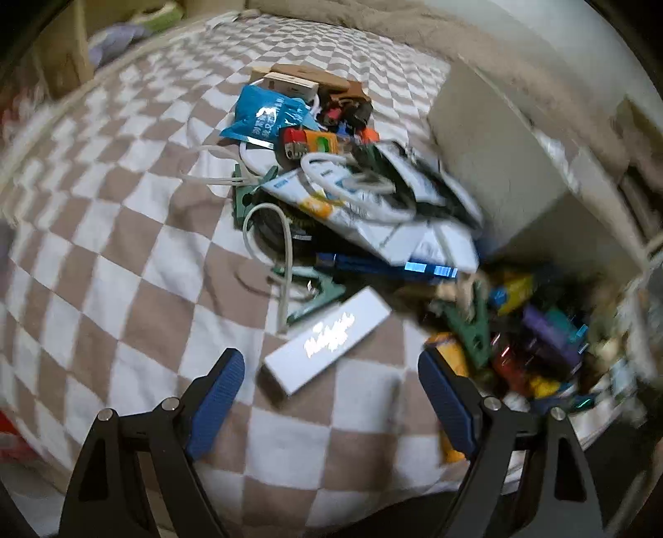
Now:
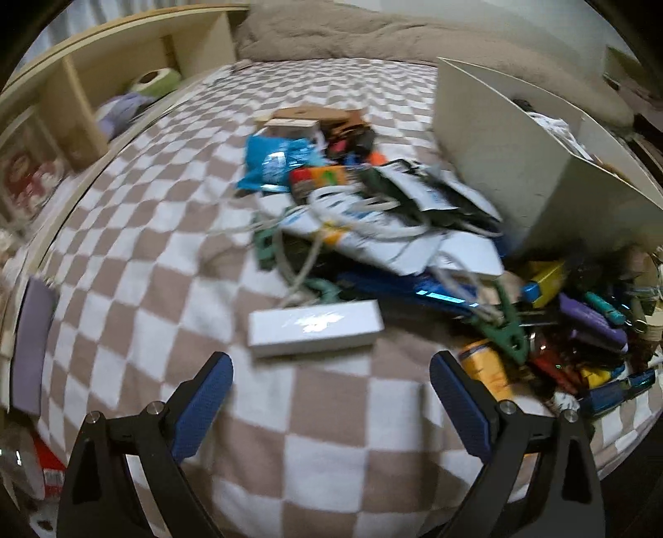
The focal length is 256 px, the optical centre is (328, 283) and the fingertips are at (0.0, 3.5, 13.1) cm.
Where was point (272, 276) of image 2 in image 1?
[248, 236]
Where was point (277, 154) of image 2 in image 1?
[270, 108]
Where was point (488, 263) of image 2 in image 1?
[466, 262]
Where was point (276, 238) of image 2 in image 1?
[258, 198]
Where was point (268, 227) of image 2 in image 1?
[250, 184]
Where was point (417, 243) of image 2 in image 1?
[404, 230]
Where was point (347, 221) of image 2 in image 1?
[341, 196]
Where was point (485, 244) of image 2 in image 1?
[464, 242]
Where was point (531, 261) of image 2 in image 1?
[504, 267]
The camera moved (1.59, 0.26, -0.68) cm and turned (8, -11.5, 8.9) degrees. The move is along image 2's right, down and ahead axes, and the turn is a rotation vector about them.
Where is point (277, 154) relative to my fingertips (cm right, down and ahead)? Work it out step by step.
Same point in image 1: (270, 108)
Lens distortion: too large to triangulate
Depth ≈ 20.8 cm
Right of the camera ≈ -4.7 cm
Down from the camera ≈ -11.8 cm
Offset = (right, down, depth) - fingertips = (-4.7, -11.8, 20.8) - (0.0, 3.5, 13.1) = (-4.7, -15.3, 7.7) cm
Between the fingers? no
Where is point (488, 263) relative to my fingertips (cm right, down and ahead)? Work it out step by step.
Same point in image 1: (466, 262)
Lens distortion: too large to triangulate
Depth ≈ 14.2 cm
Right of the camera ≈ 10.3 cm
Down from the camera ≈ -1.3 cm
Offset = (right, down, depth) - fingertips = (10.3, -1.3, 14.2) - (0.0, 3.5, 13.1) = (10.3, -4.8, 1.1) cm
Between the fingers? no
